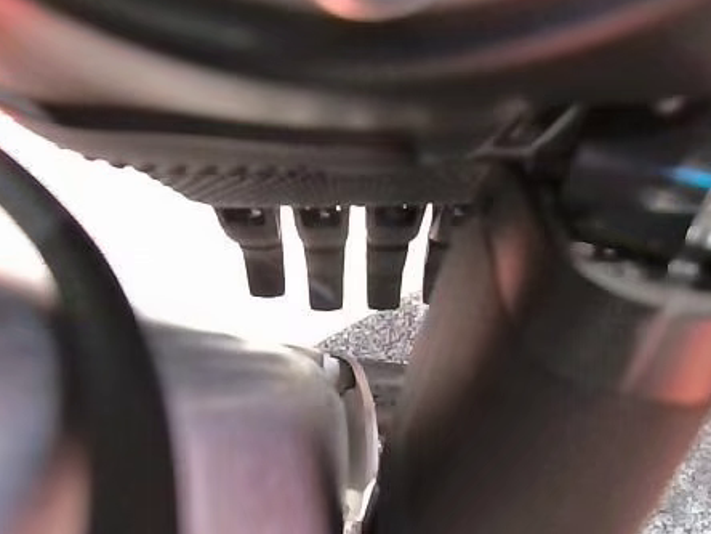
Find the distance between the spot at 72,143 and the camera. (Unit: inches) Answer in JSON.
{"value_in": 2.7}
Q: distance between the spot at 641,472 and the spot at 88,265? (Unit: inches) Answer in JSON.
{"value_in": 3.2}
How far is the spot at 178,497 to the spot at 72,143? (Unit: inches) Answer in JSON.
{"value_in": 2.0}
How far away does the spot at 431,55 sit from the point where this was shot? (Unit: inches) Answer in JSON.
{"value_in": 2.2}
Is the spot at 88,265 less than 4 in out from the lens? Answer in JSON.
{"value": true}
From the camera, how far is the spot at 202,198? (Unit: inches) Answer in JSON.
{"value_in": 3.5}
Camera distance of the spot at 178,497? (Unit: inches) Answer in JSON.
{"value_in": 2.4}
